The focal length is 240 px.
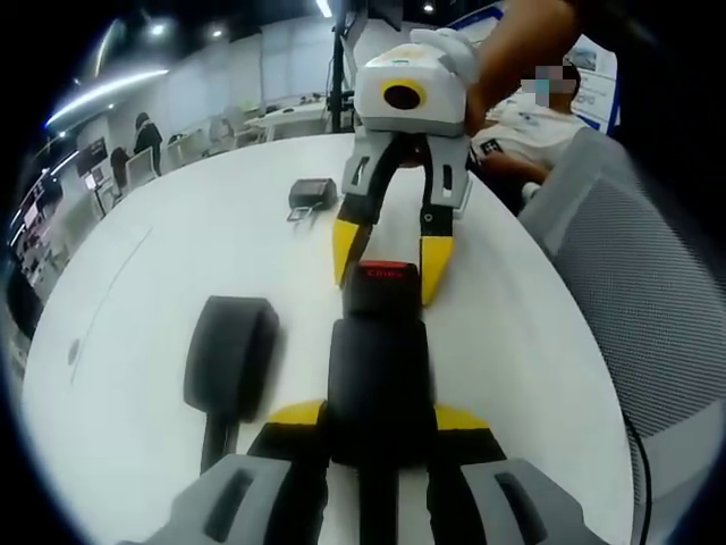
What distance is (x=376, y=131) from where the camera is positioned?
16.8cm

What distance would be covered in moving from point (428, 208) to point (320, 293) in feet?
0.330

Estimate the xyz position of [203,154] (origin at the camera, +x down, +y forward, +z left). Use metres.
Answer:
(-1.966, 2.372, 2.442)

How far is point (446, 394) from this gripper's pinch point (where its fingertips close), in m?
0.041

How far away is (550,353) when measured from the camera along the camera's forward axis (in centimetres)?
14.4

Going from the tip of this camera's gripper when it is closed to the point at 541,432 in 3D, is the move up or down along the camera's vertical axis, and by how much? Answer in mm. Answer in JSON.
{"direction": "down", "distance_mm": 30}

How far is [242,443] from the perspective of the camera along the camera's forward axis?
100 mm

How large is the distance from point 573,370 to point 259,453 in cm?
20.8

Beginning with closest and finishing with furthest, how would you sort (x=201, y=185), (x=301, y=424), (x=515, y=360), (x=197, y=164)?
(x=301, y=424), (x=515, y=360), (x=201, y=185), (x=197, y=164)

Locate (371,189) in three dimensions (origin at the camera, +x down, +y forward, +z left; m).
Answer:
(-0.080, 0.175, 0.002)

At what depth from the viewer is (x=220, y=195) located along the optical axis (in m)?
0.305

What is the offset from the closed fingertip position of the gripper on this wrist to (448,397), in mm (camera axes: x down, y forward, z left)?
(3, 11, -40)

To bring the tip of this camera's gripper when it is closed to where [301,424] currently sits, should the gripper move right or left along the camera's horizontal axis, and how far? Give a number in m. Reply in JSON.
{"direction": "left", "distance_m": 0.033}

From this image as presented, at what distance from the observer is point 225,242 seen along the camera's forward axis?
219mm

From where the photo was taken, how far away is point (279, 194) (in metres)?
0.293

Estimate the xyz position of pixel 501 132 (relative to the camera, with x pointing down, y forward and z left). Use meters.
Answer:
(-0.649, 0.714, -0.519)

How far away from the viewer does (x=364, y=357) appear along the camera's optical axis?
10.8cm

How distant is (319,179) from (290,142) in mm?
425

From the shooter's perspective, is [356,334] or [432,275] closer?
[356,334]

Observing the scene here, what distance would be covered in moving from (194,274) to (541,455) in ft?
1.036

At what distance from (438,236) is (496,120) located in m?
1.047

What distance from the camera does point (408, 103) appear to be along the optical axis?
12.7cm

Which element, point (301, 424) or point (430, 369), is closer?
point (301, 424)

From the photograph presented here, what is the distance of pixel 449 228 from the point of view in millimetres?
159

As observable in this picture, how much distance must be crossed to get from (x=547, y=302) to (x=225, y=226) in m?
0.354

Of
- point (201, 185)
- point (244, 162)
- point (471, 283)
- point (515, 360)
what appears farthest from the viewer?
point (244, 162)

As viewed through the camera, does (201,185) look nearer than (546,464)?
No
